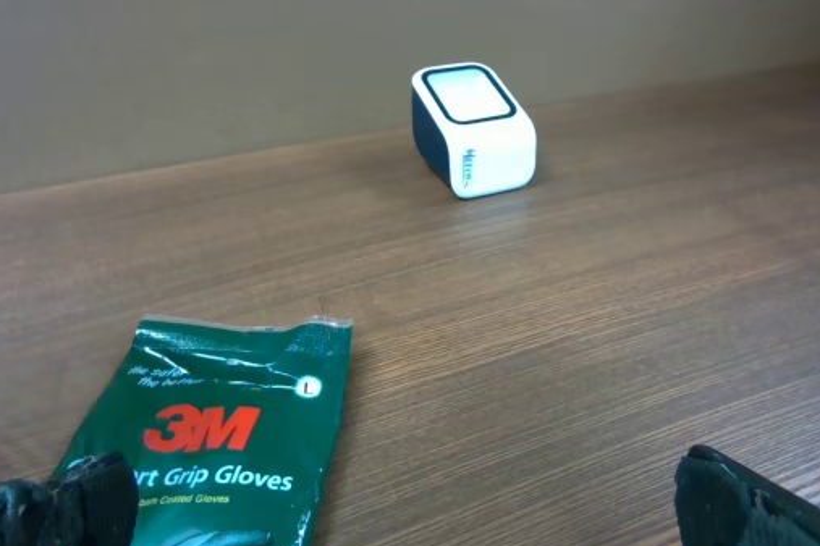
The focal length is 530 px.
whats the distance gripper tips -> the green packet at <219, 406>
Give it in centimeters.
Around 21.2 centimeters to the green packet at <219, 406>.

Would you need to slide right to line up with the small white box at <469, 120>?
Yep.

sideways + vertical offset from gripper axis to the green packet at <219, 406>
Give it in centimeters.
The gripper should go 10.2 centimeters to the left and 10.6 centimeters down.

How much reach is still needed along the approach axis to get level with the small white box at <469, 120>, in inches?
16.4 inches along the approach axis.

